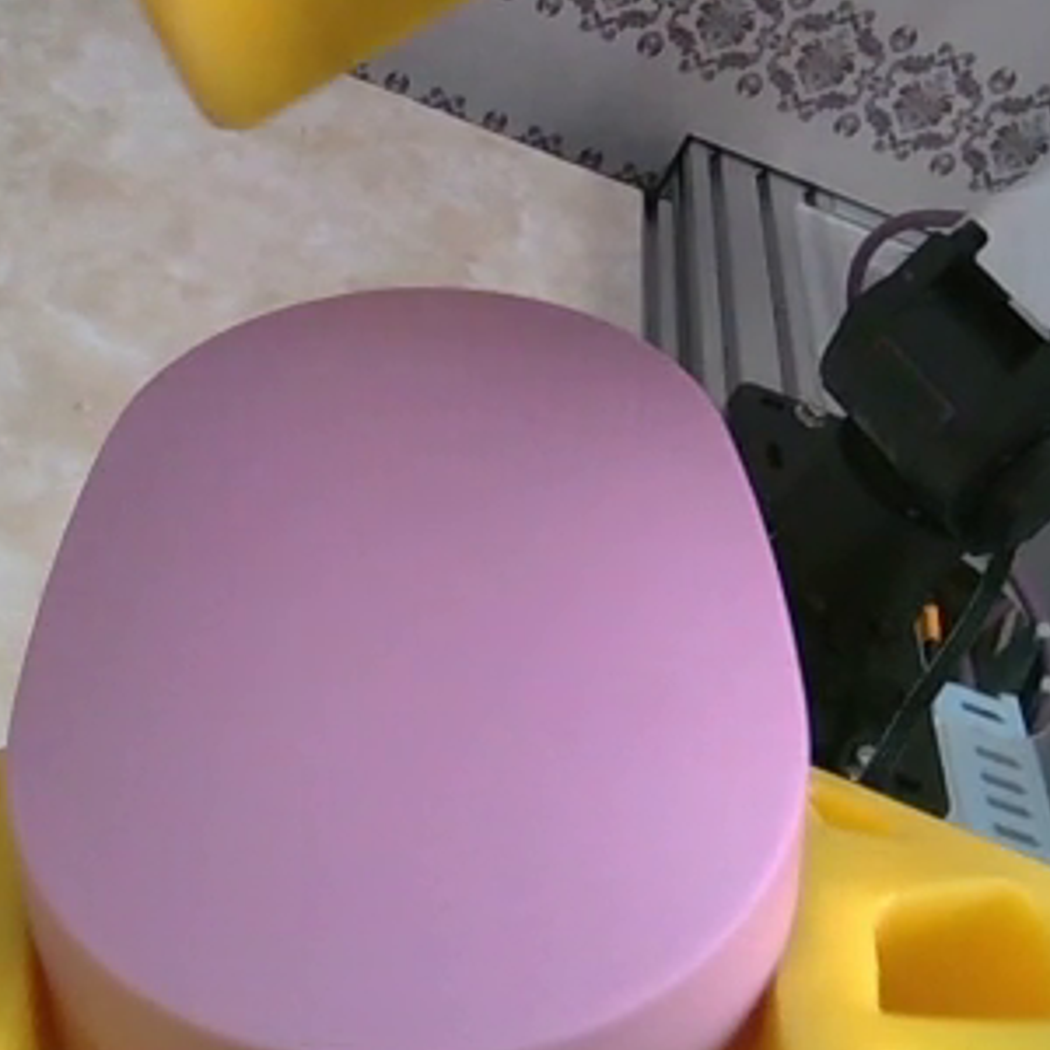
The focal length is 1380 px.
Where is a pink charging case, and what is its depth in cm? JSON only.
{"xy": [407, 740], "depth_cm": 6.5}
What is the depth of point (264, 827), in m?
0.062
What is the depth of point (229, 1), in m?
0.106
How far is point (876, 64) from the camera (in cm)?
73.1
